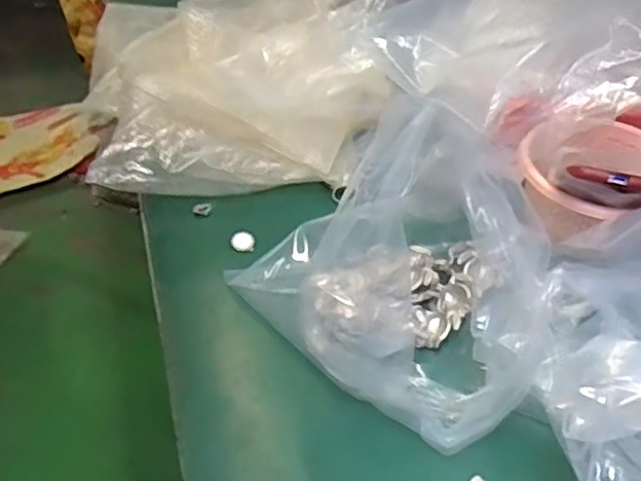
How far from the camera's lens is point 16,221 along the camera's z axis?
1.631m

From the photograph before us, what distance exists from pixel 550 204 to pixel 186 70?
470 mm

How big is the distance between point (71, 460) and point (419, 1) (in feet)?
3.182

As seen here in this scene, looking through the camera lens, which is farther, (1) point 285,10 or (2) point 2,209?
(2) point 2,209

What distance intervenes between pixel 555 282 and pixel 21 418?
1065 millimetres

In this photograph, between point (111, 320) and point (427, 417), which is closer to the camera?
point (427, 417)

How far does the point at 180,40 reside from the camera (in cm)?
88.0

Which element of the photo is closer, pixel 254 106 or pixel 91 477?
pixel 254 106

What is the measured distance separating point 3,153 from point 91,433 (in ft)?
2.814

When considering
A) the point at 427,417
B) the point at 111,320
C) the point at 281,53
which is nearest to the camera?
the point at 427,417

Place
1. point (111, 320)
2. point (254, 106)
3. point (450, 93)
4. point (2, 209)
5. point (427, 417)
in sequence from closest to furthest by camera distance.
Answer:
point (427, 417) < point (450, 93) < point (254, 106) < point (111, 320) < point (2, 209)

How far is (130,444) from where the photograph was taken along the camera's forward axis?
3.859 feet

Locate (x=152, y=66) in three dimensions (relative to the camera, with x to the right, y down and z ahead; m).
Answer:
(-0.208, -0.216, 0.804)

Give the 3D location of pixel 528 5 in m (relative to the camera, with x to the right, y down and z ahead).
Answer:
(0.203, -0.229, 0.632)

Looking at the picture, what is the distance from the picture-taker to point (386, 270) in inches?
22.58

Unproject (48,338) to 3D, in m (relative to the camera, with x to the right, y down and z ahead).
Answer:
(-0.563, 0.203, 1.344)

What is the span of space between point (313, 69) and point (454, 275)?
0.335 meters

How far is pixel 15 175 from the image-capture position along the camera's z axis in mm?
1676

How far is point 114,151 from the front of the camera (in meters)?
0.635

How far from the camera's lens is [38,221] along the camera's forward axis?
1634 mm

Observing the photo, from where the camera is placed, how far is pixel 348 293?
559mm

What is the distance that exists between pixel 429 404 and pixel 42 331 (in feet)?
3.632

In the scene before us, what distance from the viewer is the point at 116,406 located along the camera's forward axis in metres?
1.213
